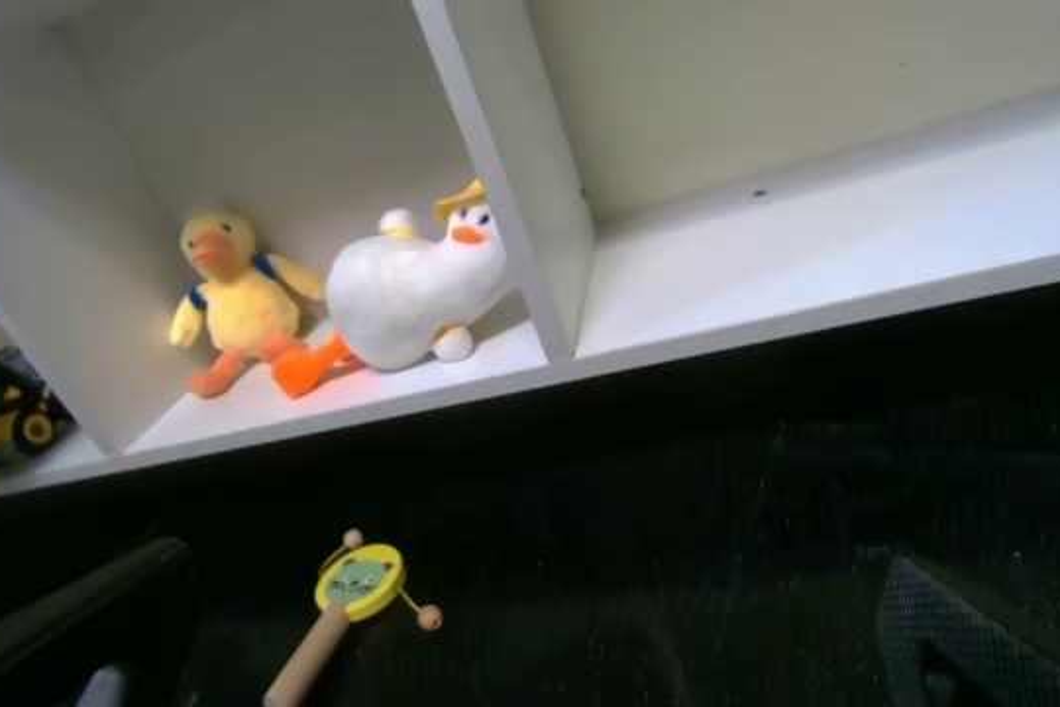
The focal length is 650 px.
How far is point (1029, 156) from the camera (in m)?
0.335
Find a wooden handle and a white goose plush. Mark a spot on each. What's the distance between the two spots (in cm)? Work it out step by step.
Wooden handle: pixel (303, 666), depth ~ 30.7 cm
White goose plush: pixel (413, 285), depth ~ 34.3 cm
Gap across the image ~ 19.3 cm
Depth gap = 34.3 - 30.7 = 3.6 cm
Total distance = sqrt(gap across the image**2 + depth gap**2) = sqrt(19.3**2 + 3.6**2) = 19.6 cm
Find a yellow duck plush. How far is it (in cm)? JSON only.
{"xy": [246, 305], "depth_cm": 45.9}
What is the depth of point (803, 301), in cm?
28.7
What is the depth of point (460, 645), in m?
0.306
